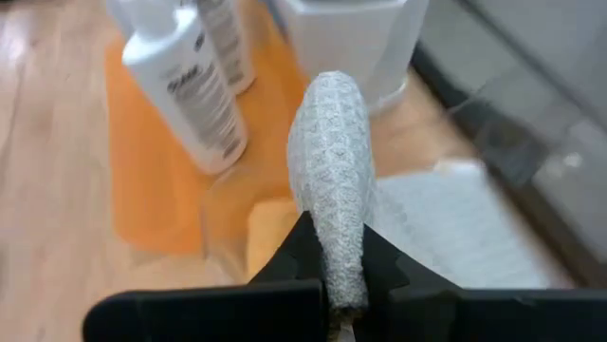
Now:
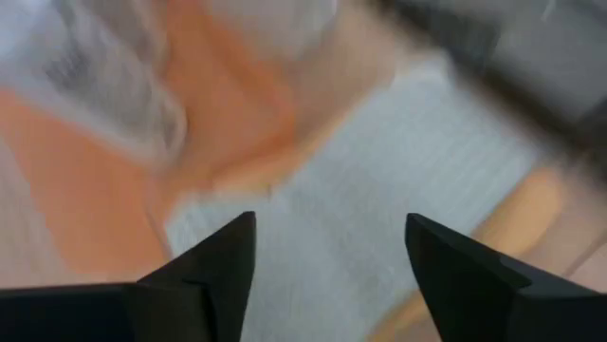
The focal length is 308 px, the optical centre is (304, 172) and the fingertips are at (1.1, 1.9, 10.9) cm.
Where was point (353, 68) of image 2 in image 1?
[399, 151]
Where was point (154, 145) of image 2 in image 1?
[214, 153]
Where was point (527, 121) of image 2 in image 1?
[544, 246]
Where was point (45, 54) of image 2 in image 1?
[169, 65]
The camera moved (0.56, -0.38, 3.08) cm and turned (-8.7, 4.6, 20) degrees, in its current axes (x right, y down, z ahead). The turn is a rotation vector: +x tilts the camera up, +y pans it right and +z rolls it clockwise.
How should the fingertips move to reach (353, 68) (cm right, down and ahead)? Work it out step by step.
Match in image 1: (399, 151)
Lens distortion: small
Corrected for the turn = (399, 151) rotated by (8.7, -4.6, -20) degrees = (354, 77)
Disparity in y = 77 - 68 = 9 px, too small to triangulate
Depth ≈ 30.0 cm
Right of the camera = (x - centre x) · depth / focal length = (353 - 304) · 30.0 / 308 = 4.8 cm
Down from the camera = (y - centre y) · depth / focal length = (68 - 172) · 30.0 / 308 = -10.1 cm
From the fingertips = (right, down, depth) - fingertips = (4.8, -10.1, 30.0) - (1.1, 1.9, 10.9) = (3.7, -12.0, 19.1) cm
Between the fingers? no
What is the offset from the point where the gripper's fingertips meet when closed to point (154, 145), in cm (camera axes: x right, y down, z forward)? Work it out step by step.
Match in image 1: (214, 153)
Lens distortion: small
Corrected for the turn = (214, 153) rotated by (8.7, -4.6, -20) degrees = (176, 143)
Disparity in x = 176 - 154 = 22 px
Pixels from centre = 176 - 304 = -128 px
Depth = (focal length · move right - pixels from centre · move ahead) / disparity = (308 · 0.56 - (-128) · 3.08) / 22 = (172.48 - (-394.24)) / 22 = 566.72 / 22 = 25.8 cm
Right of the camera ≈ -12.7 cm
Down from the camera ≈ -2.2 cm
From the fingertips = (right, down, depth) - fingertips = (-12.7, -2.2, 25.8) - (1.1, 1.9, 10.9) = (-13.8, -4.1, 14.9) cm
Between the fingers? no
